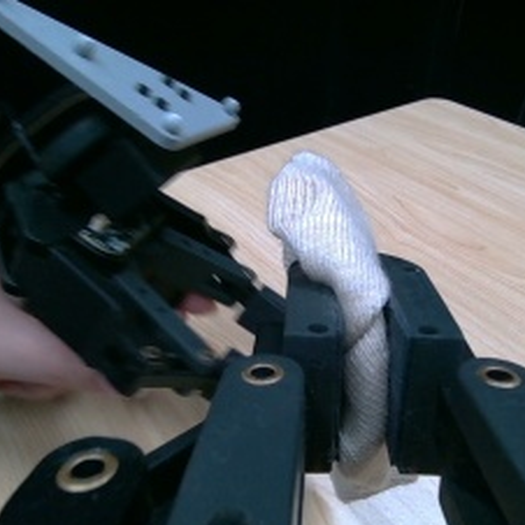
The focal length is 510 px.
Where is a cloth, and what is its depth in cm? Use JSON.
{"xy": [317, 214], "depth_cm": 10.1}
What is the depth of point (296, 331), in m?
0.081
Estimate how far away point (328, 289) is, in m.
0.096
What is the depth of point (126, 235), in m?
0.189
